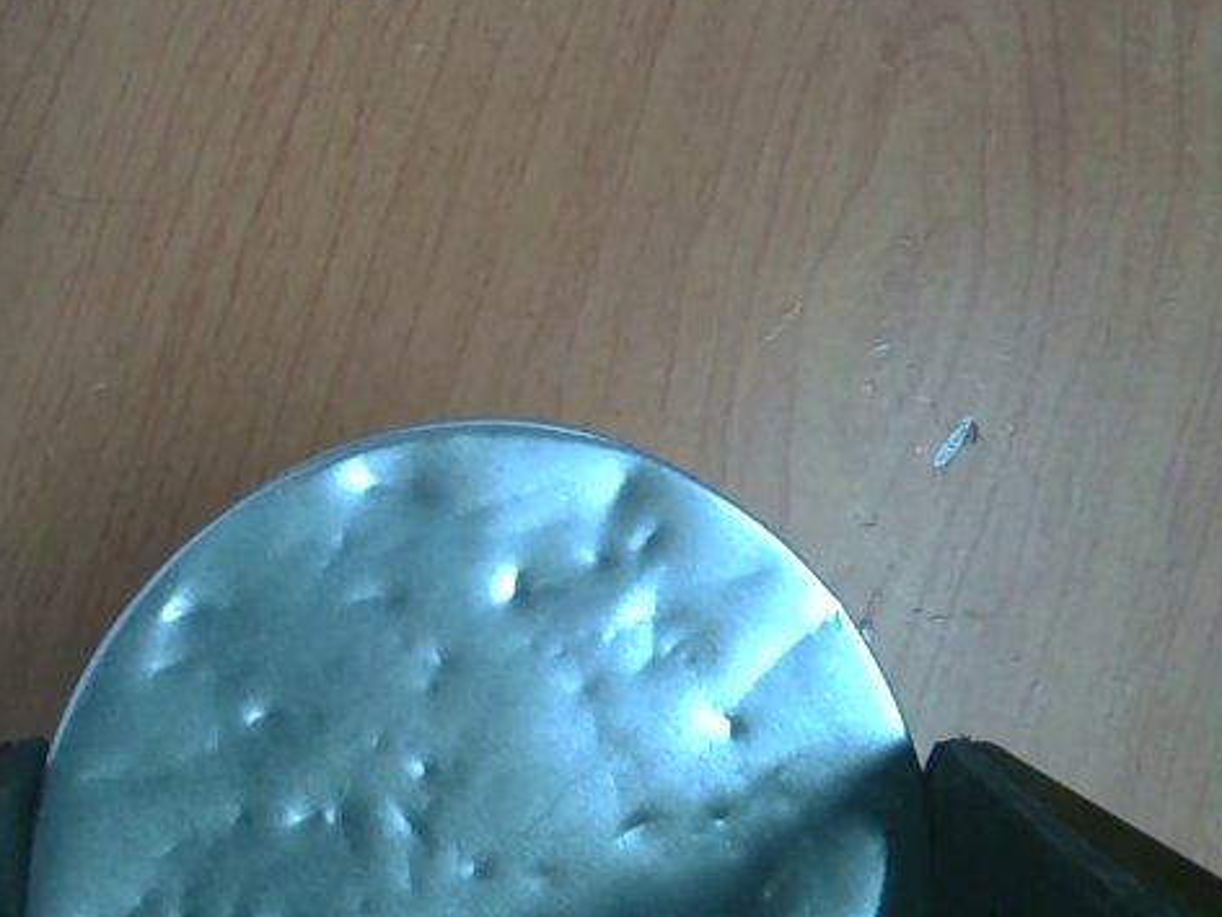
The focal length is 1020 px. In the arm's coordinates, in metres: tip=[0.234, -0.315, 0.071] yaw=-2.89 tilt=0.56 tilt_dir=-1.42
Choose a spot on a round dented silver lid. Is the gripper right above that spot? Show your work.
Round dented silver lid: at (467, 726)
Spot straight below the gripper: (490, 810)
Error right in the image: about -0.003 m
Error up in the image: about 0.008 m
Image right, in the arm's axes = (cos(yaw), sin(yaw)) = (cos(-2.89), sin(-2.89)) = (-0.969, -0.249)
Image up, in the arm's axes = (-sin(yaw), cos(yaw)) = (0.249, -0.969)
Move = error right * image right + error up * image up = -0.003 * (-0.969, -0.249) + 0.008 * (0.249, -0.969) = (0.005, -0.007) m
New position = tip + move = (0.234, -0.315) + (0.005, -0.007) = (0.239, -0.322) m
Distance to move = sqrt(0.005^2 + (-0.007)^2) = 0.009 m
Lined up (within 0.02 m)? 0.009 < 0.02, so yes
